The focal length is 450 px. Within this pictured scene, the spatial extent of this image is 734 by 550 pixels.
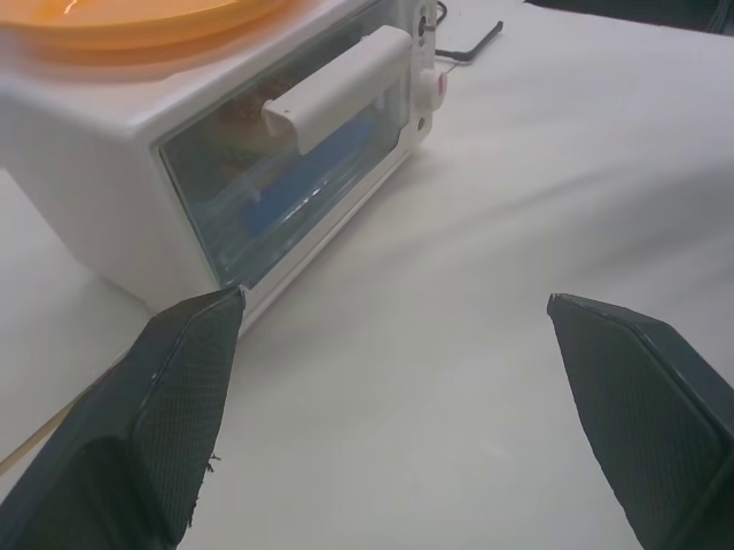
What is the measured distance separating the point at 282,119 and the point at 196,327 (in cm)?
17.5

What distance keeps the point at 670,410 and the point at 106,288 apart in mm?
384

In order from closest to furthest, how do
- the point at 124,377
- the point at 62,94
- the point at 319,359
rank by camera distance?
the point at 124,377 < the point at 62,94 < the point at 319,359

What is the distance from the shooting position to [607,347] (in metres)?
0.08

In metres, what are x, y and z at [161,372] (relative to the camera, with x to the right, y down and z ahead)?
(-0.029, 0.014, 0.064)

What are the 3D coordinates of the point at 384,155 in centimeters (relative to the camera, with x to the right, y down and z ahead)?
(1.5, -10.3, 38.1)

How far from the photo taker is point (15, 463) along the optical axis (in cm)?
27.4

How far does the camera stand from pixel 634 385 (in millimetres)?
72

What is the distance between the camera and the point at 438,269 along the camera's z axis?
348 mm

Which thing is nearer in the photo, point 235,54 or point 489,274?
point 235,54

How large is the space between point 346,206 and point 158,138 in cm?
17.6

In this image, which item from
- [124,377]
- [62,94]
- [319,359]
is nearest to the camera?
[124,377]

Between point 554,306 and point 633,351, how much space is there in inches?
1.17

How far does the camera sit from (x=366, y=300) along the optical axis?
0.33 m

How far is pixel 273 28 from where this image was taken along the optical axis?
0.732 feet

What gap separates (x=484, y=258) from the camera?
35.4 centimetres

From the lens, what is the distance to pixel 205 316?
0.260 ft

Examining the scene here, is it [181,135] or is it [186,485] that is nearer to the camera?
[186,485]

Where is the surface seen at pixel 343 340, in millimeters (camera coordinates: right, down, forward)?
(-16, 43, 308)

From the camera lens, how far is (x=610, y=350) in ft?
0.26

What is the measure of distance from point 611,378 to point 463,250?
11.32 inches

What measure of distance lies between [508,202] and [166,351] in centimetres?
37.0
